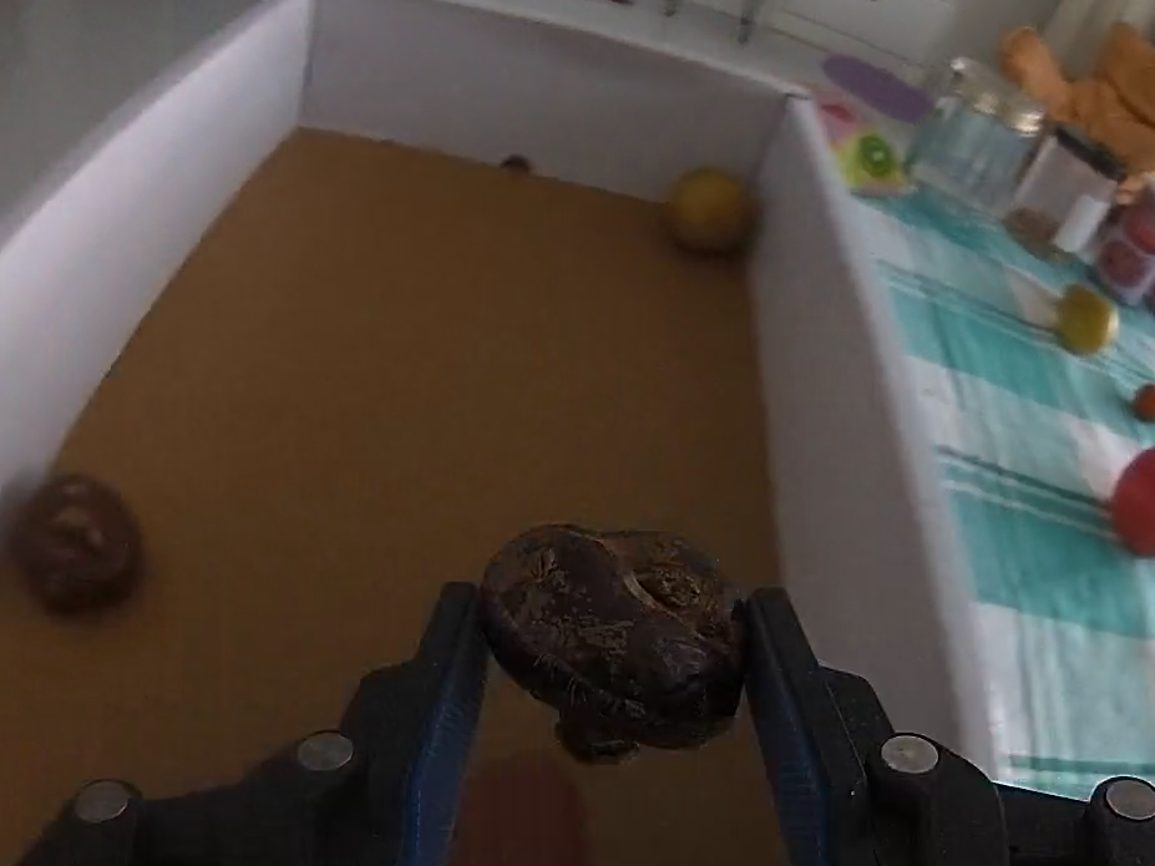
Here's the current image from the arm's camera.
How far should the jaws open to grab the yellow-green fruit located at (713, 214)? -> Around 5.1 cm across.
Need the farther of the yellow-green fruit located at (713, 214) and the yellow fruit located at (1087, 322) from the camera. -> Probably the yellow fruit.
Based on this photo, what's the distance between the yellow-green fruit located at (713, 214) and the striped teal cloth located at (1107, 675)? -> That's roughly 32.4 cm.
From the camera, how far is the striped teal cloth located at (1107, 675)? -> About 31.1 cm.
